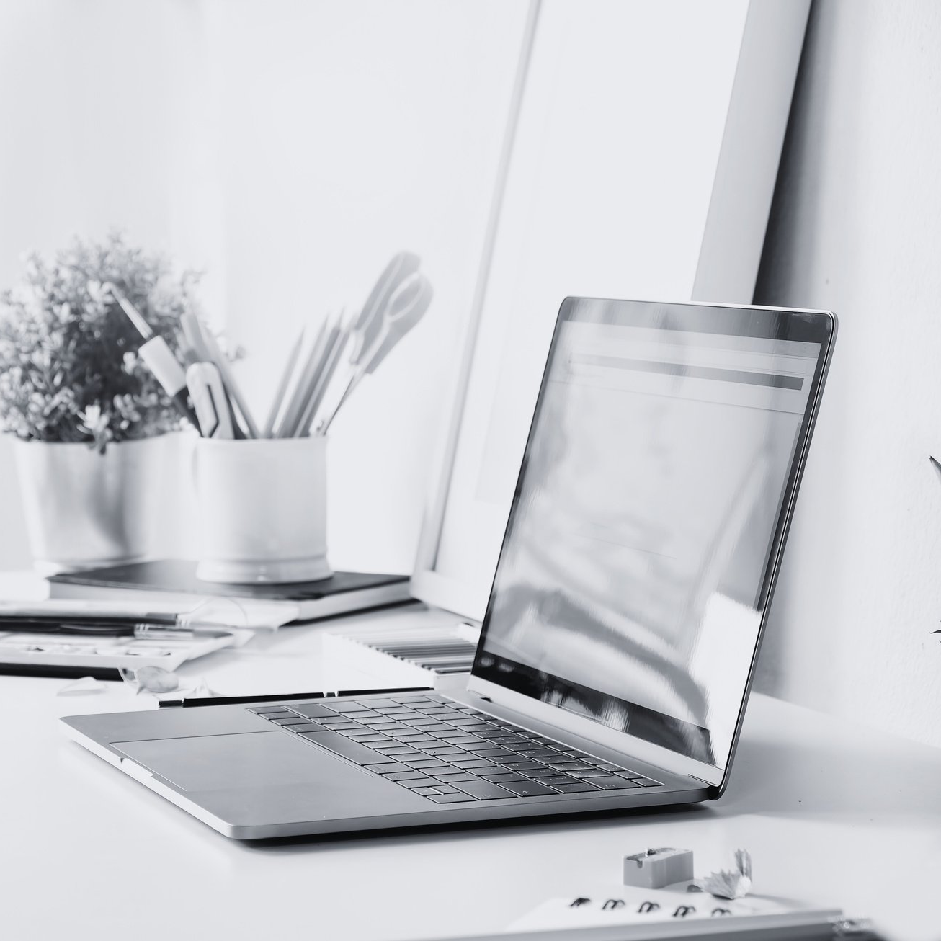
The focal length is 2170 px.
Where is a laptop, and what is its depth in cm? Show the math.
Location: (560, 603)
Edges: (227, 834), (831, 349)
Span in pixels = sqrt((831 - 227)^2 + (834 - 349)^2) = 775 px
True span ≈ 33.8 cm
Distance from the camera = focal length * true span / span in pixels = 2170 * 33.8 / 775 = 94.6 cm
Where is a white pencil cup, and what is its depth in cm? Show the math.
Location: (262, 509)
Edges: (262, 439), (264, 583)
Span in pixels = sqrt((264 - 262)^2 + (583 - 439)^2) = 144 px
True span ≈ 8.7 cm
Distance from the camera = focal length * true span / span in pixels = 2170 * 8.7 / 144 = 131.1 cm
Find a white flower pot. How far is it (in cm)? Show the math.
Location: (99, 501)
Edges: (25, 515), (183, 484)
Span in pixels = sqrt((183 - 25)^2 + (515 - 484)^2) = 161 px
True span ≈ 10.6 cm
Distance from the camera = focal length * true span / span in pixels = 2170 * 10.6 / 161 = 142.9 cm
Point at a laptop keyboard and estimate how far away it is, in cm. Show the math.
Location: (447, 749)
Edges: (250, 710), (659, 786)
Span in pixels = sqrt((659 - 250)^2 + (786 - 710)^2) = 416 px
True span ≈ 18.0 cm
Distance from the camera = focal length * true span / span in pixels = 2170 * 18.0 / 416 = 93.9 cm
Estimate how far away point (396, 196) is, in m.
1.44
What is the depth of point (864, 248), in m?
1.05
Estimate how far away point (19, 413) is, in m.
1.44
